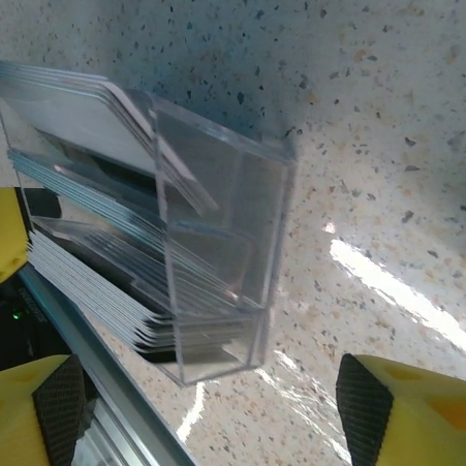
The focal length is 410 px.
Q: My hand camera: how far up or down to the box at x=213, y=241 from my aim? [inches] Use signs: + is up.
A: 0.4
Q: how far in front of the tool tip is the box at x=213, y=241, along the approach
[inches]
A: 1.9
